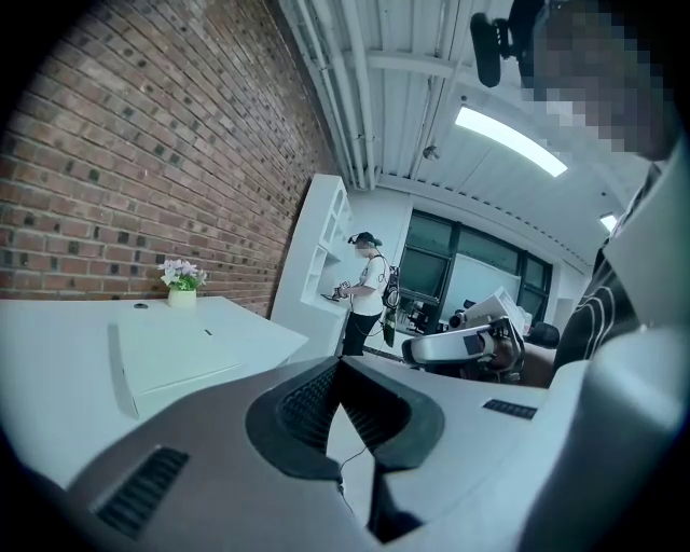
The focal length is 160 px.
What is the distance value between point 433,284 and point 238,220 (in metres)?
2.856

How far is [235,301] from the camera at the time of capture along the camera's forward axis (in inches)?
39.24

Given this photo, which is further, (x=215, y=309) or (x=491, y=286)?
(x=491, y=286)

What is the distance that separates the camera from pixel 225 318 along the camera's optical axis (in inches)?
24.17

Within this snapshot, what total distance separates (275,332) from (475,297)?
125.47 inches

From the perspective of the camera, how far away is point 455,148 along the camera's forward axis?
1.411 meters

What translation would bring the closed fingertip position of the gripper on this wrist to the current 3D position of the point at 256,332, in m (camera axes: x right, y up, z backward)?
(-0.360, -0.183, -0.496)

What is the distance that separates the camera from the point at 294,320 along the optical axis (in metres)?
1.326

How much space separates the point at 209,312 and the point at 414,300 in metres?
2.777

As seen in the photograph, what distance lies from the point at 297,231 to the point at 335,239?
53.1 cm

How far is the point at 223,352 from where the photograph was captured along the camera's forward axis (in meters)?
0.334

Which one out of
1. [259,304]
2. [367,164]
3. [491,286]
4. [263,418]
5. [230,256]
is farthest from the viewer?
[491,286]

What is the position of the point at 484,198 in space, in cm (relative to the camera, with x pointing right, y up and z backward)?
(232.9, 125.0, -199.4)

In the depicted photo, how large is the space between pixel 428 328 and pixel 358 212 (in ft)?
7.513

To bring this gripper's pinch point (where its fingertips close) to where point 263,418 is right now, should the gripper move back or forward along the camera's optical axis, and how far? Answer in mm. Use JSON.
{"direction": "back", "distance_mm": 67}

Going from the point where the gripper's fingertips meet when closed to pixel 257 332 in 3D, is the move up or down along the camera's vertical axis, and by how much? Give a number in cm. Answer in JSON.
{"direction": "down", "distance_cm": 18.3}

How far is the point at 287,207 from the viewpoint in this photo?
50.07 inches

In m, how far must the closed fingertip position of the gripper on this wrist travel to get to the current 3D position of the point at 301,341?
0.638

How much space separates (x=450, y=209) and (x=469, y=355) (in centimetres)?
294.2

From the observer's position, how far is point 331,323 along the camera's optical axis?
4.115 feet

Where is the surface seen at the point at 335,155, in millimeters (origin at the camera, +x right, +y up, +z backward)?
(-71, 1511, -1778)

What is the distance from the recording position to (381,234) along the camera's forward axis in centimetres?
242.2

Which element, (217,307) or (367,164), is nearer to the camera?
(217,307)

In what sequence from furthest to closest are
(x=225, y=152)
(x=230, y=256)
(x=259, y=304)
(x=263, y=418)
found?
(x=259, y=304), (x=230, y=256), (x=225, y=152), (x=263, y=418)

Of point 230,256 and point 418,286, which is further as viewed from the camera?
point 418,286

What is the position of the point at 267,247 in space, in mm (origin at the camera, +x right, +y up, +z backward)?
(-572, 219, -1193)

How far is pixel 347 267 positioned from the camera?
2297 millimetres
